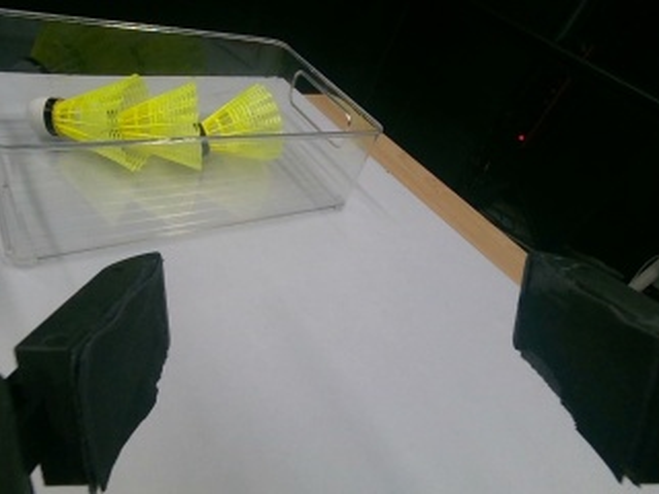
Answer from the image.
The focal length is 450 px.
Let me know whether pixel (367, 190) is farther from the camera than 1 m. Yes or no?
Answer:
No.
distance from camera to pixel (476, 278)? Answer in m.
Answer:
0.38 m.
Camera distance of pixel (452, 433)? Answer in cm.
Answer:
26 cm.
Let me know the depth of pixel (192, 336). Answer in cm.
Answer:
24 cm.
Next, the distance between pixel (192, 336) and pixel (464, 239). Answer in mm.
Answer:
273 mm.
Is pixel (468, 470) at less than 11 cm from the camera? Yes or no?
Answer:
No.
